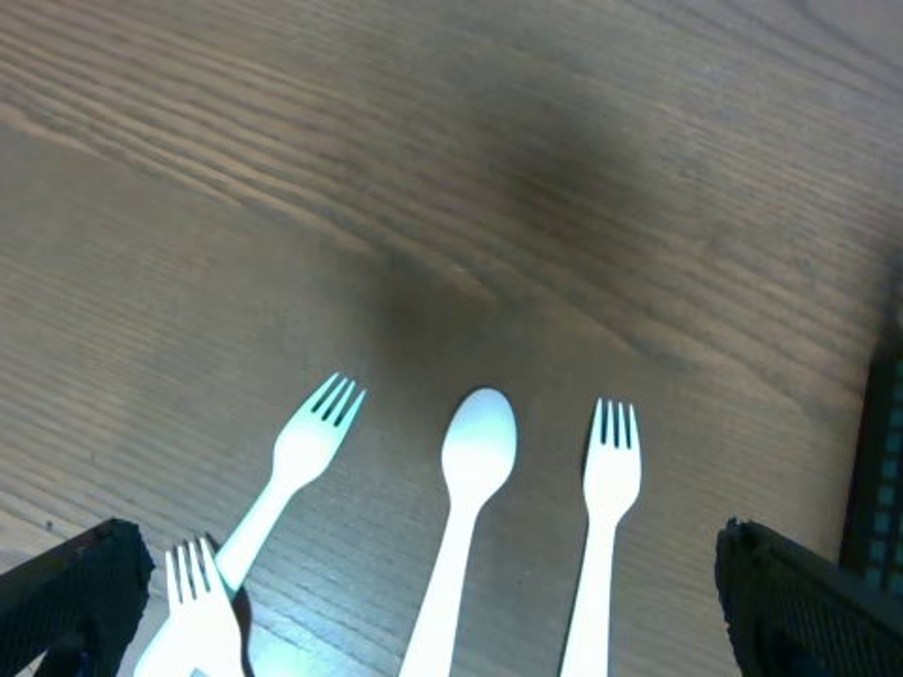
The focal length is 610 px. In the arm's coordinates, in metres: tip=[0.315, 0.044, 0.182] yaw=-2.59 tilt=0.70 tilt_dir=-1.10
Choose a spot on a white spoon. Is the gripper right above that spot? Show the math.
White spoon: at (482, 433)
Spot straight below the gripper: (396, 510)
Error right in the picture ≈ 0.039 m
Error up in the picture ≈ 0.036 m
Picture right, in the arm's axes = (cos(yaw), sin(yaw)) = (cos(-2.59), sin(-2.59)) = (-0.852, -0.524)
Picture up, in the arm's axes = (-sin(yaw), cos(yaw)) = (0.524, -0.852)
Move = error right * picture right + error up * picture up = 0.039 * (-0.852, -0.524) + 0.036 * (0.524, -0.852) = (-0.014, -0.051) m
Goal = tip + move = (0.315, 0.044) + (-0.014, -0.051) = (0.301, -0.007) m
Length of the move = sqrt((-0.014)^2 + (-0.051)^2) = 0.053 m
Lined up (within 0.02 m)? 0.053 >= 0.02, so no
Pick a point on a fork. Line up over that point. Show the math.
Fork: at (616, 461)
Spot straight below the gripper: (396, 510)
Error right in the picture ≈ 0.101 m
Error up in the picture ≈ 0.023 m
Picture right, in the arm's axes = (cos(yaw), sin(yaw)) = (cos(-2.59), sin(-2.59)) = (-0.852, -0.524)
Picture up, in the arm's axes = (-sin(yaw), cos(yaw)) = (0.524, -0.852)
Move = error right * picture right + error up * picture up = 0.101 * (-0.852, -0.524) + 0.023 * (0.524, -0.852) = (-0.074, -0.073) m
Goal = tip + move = (0.315, 0.044) + (-0.074, -0.073) = (0.241, -0.029) m
Length of the move = sqrt((-0.074)^2 + (-0.073)^2) = 0.104 m
Lined up already (within 0.02 m)? 0.104 >= 0.02, so no
